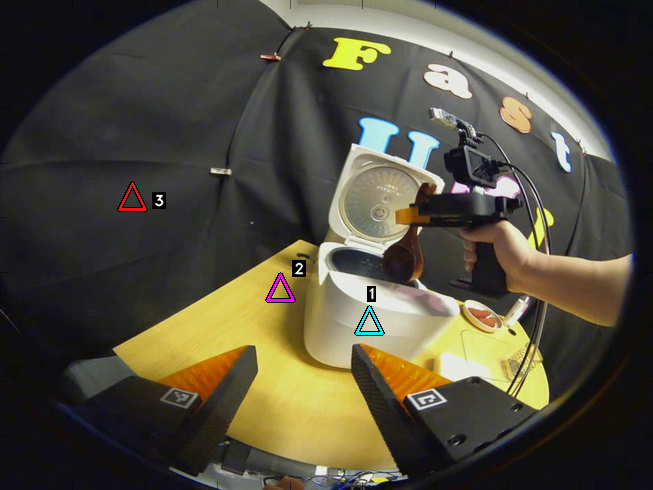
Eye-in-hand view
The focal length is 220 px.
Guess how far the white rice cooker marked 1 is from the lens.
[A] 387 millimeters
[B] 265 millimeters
B
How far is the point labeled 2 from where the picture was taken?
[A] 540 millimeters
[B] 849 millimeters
A
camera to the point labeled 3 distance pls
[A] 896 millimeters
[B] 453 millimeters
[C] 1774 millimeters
B
